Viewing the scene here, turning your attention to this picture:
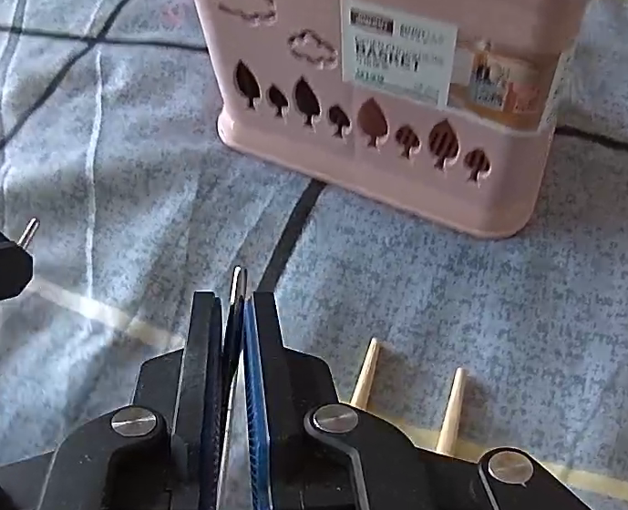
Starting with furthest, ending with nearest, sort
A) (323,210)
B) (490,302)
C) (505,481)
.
(323,210) → (490,302) → (505,481)

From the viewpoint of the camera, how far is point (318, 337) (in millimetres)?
194

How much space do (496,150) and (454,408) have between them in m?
0.087

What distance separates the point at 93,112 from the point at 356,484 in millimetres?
250

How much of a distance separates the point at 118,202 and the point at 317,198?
0.085 m

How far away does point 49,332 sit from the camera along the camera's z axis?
0.650 ft

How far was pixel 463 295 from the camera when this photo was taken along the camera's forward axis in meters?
0.201

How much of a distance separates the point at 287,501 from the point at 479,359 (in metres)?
0.129

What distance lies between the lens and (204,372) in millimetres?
93

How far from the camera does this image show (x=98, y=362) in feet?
0.628

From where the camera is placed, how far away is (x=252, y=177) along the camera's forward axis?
23.7 centimetres

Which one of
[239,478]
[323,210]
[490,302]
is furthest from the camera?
[323,210]

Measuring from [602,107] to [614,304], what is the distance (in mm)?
112

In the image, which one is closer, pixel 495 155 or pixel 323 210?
pixel 495 155

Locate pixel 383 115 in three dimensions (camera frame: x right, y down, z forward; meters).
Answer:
(0.026, -0.050, 0.199)

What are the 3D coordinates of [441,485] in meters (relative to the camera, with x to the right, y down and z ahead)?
(0.019, 0.033, 0.075)

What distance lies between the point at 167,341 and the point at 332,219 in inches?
3.11

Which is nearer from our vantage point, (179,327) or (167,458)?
(167,458)

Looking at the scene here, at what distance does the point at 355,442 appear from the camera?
8.0 cm

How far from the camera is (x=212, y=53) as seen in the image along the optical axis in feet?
0.710

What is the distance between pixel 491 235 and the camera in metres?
0.214

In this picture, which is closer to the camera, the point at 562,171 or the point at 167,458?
the point at 167,458

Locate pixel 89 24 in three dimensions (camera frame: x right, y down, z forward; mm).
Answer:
(-140, -144, 312)
